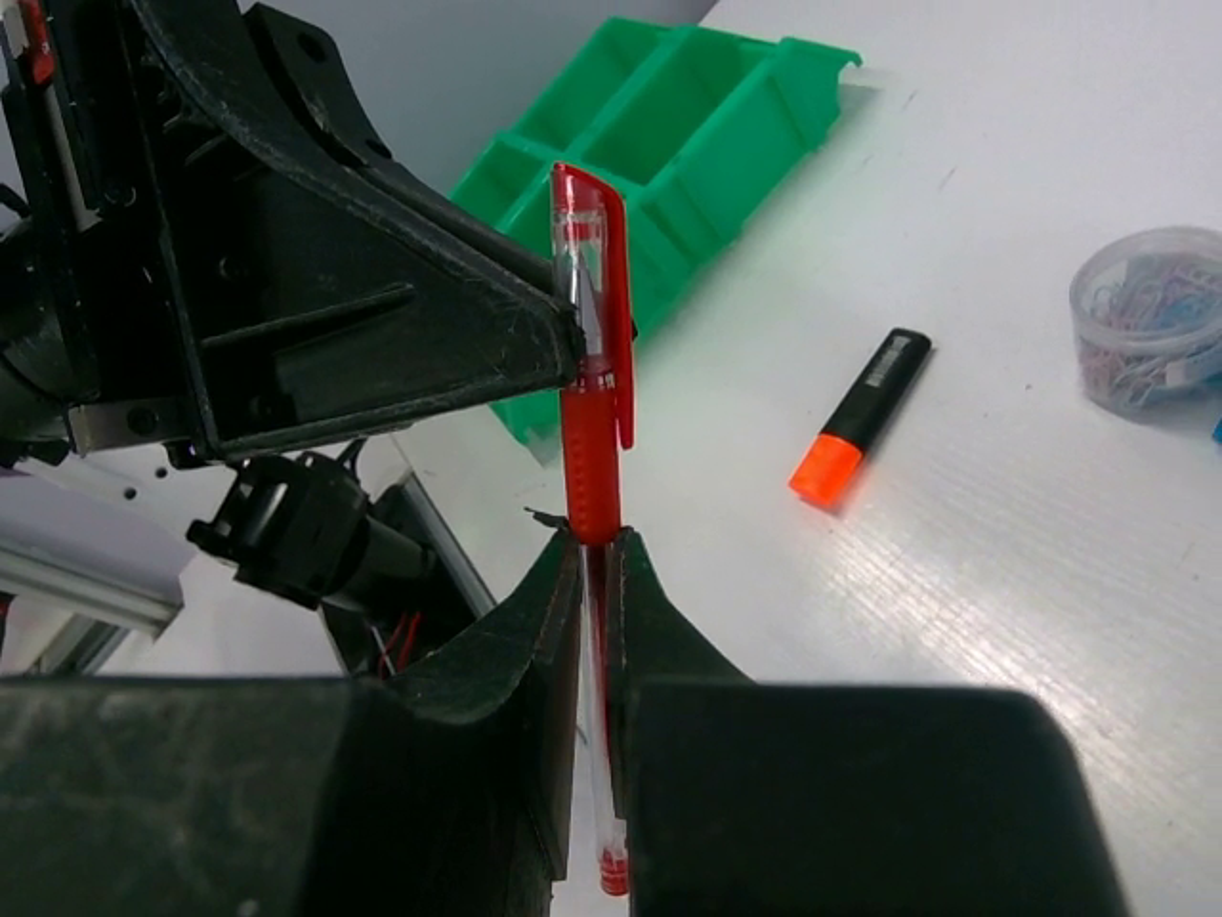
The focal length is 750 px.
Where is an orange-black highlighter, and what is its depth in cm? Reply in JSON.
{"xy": [829, 467], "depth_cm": 37.7}
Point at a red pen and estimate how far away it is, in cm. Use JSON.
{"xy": [587, 209], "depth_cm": 12.6}
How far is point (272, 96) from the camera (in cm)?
15.5
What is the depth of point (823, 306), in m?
0.45
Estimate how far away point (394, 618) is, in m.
0.51
